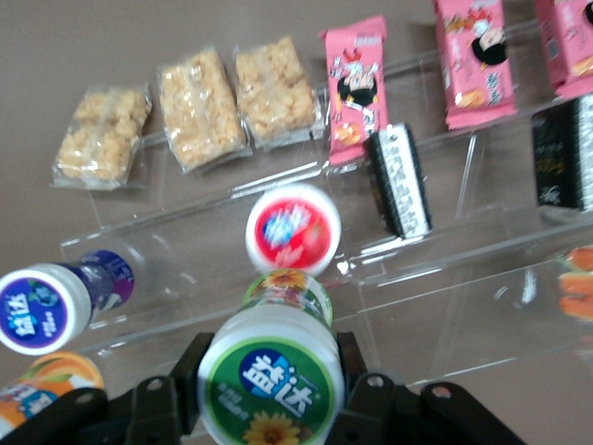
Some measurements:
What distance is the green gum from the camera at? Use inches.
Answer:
~4.8 inches
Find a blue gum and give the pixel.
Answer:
(46, 306)
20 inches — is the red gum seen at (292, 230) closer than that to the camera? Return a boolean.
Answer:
true
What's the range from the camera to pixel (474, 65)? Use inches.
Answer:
~11.6 inches
